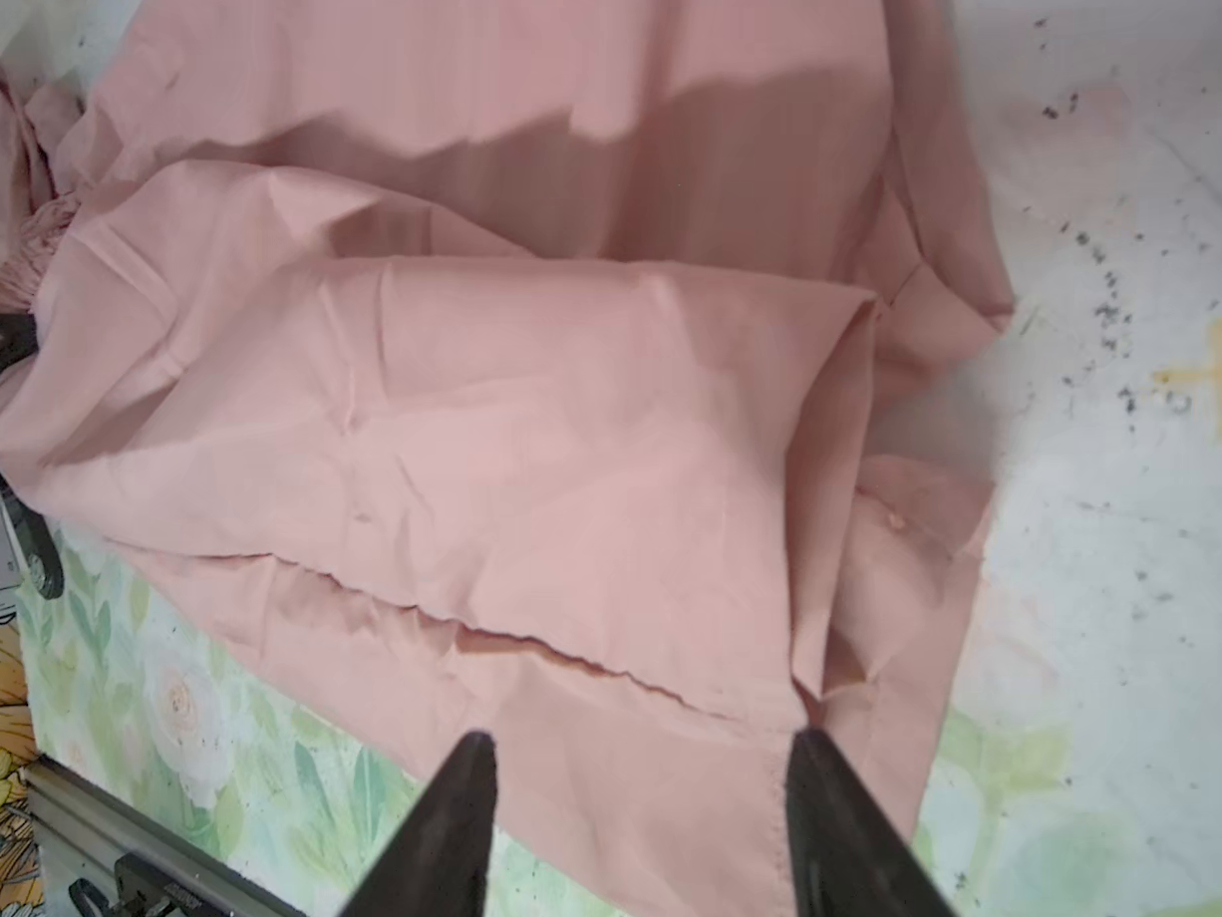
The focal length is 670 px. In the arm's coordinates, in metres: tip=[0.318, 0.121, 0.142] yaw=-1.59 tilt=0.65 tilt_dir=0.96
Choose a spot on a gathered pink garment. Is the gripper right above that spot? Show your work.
Gathered pink garment: pixel (502, 272)
Going straight down, the gripper lands at: (779, 606)
Gap right in the image ~ -0.072 m
Gap up in the image ~ 0.068 m
Image right, in the arm's axes = (cos(yaw), sin(yaw)) = (cos(-1.59), sin(-1.59)) = (-0.019, -1.000)
Image up, in the arm's axes = (-sin(yaw), cos(yaw)) = (1.000, -0.019)
Move = gap right * image right + gap up * image up = -0.072 * (-0.019, -1.000) + 0.068 * (1.000, -0.019) = (0.069, 0.071) m
Target = tip + move = (0.318, 0.121) + (0.069, 0.071) = (0.387, 0.192) m
Length of the move = sqrt(0.069**2 + 0.071**2) = 0.099 m
Lined up (within 0.02 m)? 0.099 >= 0.02, so no
